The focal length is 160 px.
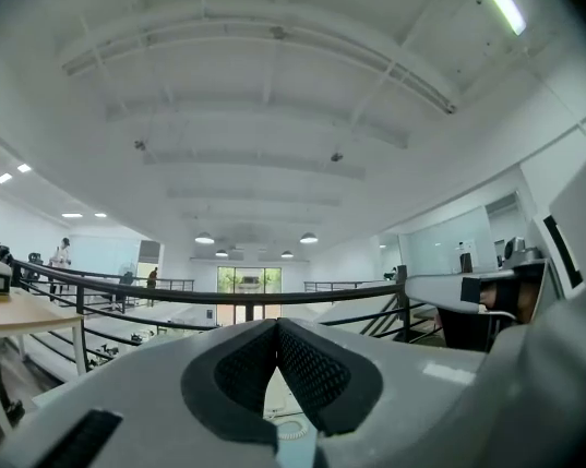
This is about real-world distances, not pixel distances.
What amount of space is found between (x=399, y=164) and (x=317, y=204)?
2679 mm

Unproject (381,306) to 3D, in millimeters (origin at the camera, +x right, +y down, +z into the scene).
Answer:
(1805, 1448, 3017)

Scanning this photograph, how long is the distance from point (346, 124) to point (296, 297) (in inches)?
120.29

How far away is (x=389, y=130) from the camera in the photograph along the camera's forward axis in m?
2.728

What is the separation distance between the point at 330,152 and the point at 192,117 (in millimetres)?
2883

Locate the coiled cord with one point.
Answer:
(288,429)

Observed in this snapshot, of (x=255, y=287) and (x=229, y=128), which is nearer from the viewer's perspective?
(x=229, y=128)

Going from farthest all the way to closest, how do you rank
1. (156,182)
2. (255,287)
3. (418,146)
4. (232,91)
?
(255,287) > (156,182) > (418,146) > (232,91)

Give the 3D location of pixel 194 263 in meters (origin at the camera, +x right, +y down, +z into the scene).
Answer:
(-4.603, 1.405, 6.920)

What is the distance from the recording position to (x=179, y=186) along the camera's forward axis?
4.024m

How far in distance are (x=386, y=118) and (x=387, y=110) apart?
0.178m

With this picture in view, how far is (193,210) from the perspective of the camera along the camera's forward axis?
513.4 cm

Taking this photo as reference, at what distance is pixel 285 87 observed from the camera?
201.3 centimetres

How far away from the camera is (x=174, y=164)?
10.735ft

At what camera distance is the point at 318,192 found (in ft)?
16.065

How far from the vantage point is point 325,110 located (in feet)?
7.988

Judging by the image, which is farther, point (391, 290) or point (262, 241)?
point (262, 241)

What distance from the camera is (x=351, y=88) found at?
6.588ft
